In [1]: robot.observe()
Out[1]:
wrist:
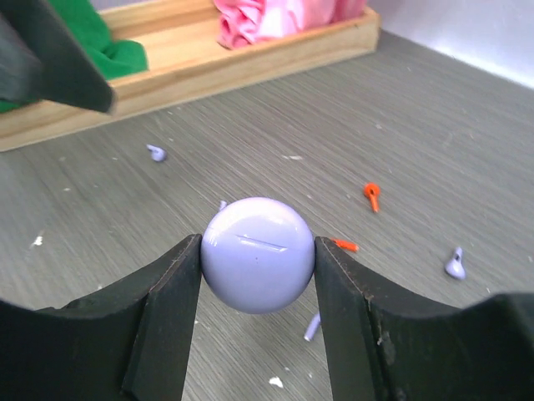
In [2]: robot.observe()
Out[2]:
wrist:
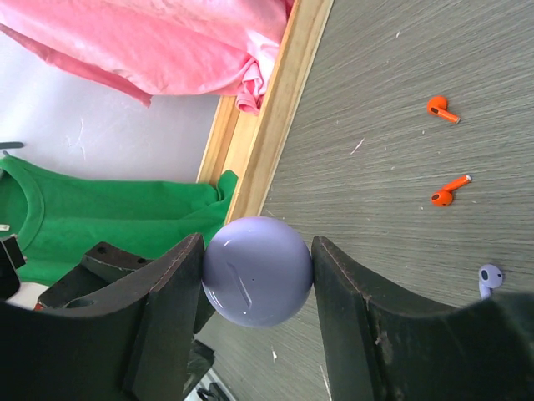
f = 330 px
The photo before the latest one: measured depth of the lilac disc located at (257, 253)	13 cm
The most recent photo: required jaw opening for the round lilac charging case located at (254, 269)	5 cm
